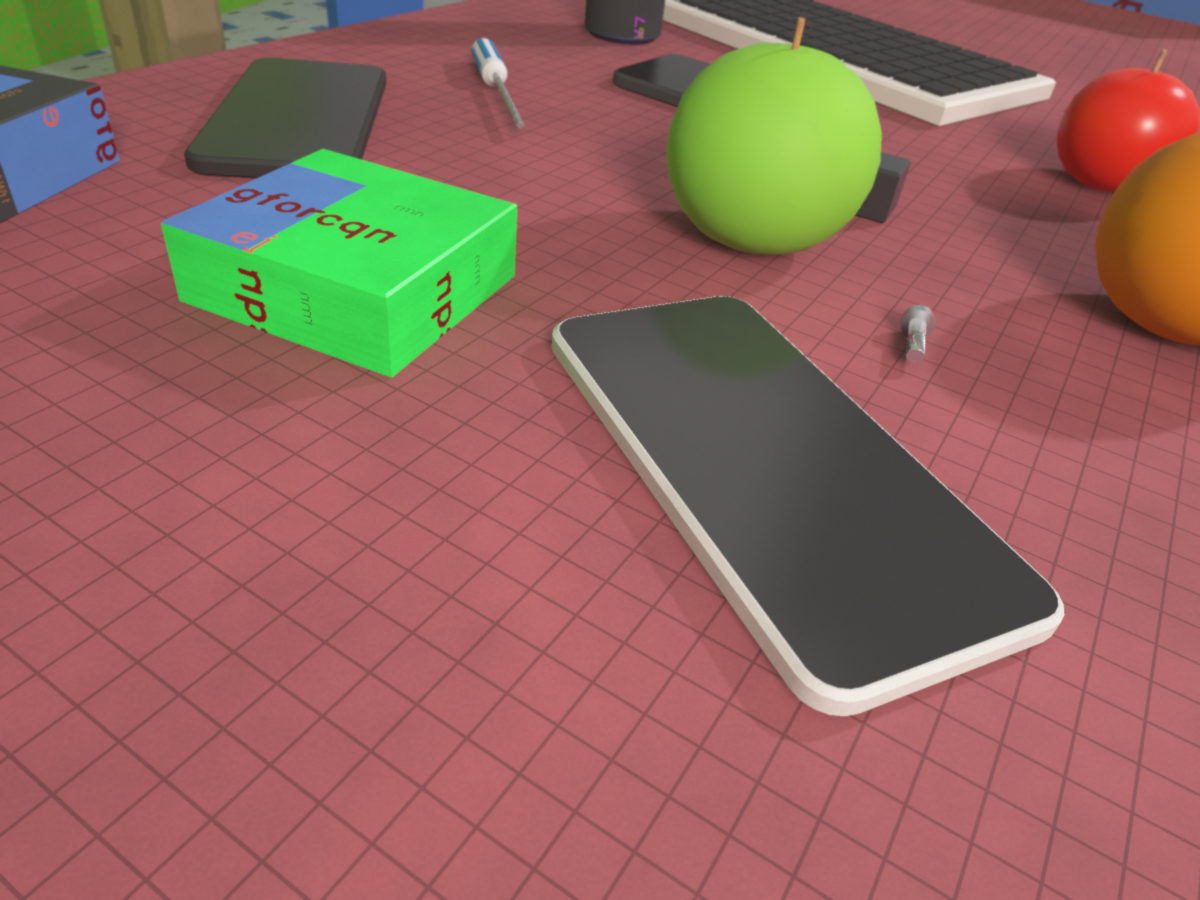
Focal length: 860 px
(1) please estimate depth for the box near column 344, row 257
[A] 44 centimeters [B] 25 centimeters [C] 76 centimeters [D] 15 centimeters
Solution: B
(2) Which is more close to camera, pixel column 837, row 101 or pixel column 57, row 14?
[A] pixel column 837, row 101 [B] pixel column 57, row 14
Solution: A
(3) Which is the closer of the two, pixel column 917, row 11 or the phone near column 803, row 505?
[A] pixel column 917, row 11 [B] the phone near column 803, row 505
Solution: B
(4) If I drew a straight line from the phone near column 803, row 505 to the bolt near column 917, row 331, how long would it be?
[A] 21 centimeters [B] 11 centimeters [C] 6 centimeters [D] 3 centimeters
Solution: B
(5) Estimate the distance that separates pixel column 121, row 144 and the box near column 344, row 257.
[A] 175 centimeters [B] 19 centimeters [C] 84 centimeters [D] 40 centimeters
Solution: B
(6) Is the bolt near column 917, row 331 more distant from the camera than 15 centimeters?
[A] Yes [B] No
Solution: A
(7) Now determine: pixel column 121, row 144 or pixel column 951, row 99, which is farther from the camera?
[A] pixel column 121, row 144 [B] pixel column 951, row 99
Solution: B
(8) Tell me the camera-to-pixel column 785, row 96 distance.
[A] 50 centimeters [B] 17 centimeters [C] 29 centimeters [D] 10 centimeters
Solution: C
